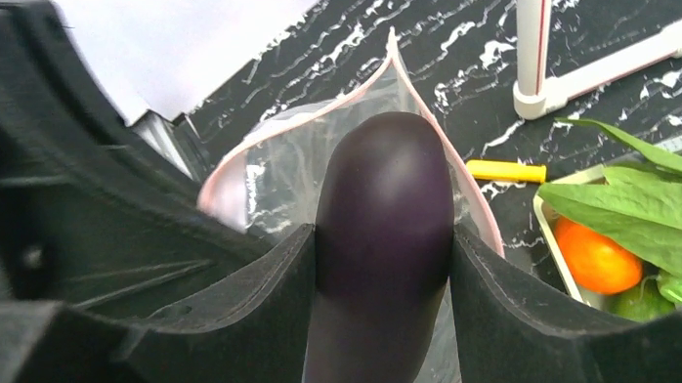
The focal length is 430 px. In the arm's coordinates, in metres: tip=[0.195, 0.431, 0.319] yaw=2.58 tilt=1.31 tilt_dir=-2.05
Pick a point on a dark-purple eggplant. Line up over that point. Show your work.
Dark-purple eggplant: at (384, 203)
Where the gripper would land: (383, 231)
Error right in the image: about 0.009 m
Error up in the image: about -0.001 m
Image right, in the arm's axes = (cos(yaw), sin(yaw)) = (cos(2.58), sin(2.58)) = (-0.846, 0.533)
Image up, in the arm's axes = (-sin(yaw), cos(yaw)) = (-0.533, -0.846)
Move = error right * image right + error up * image up = 0.009 * (-0.846, 0.533) + (-0.001) * (-0.533, -0.846) = (-0.007, 0.006) m
Goal = tip + move = (0.195, 0.431) + (-0.007, 0.006) = (0.188, 0.437) m
Length of the move = sqrt((-0.007)^2 + 0.006^2) = 0.009 m
Already lined up (within 0.02 m)? 0.009 < 0.02, so yes
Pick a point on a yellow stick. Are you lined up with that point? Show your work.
Yellow stick: at (506, 172)
Where the gripper would land: (383, 231)
Error right in the image: about 0.048 m
Error up in the image: about 0.141 m
Image right, in the arm's axes = (cos(yaw), sin(yaw)) = (cos(2.58), sin(2.58)) = (-0.846, 0.533)
Image up, in the arm's axes = (-sin(yaw), cos(yaw)) = (-0.533, -0.846)
Move = error right * image right + error up * image up = 0.048 * (-0.846, 0.533) + 0.141 * (-0.533, -0.846) = (-0.116, -0.094) m
Goal = tip + move = (0.195, 0.431) + (-0.116, -0.094) = (0.079, 0.337) m
Length of the move = sqrt((-0.116)^2 + (-0.094)^2) = 0.149 m
Lined up (within 0.02 m)? 0.149 >= 0.02, so no
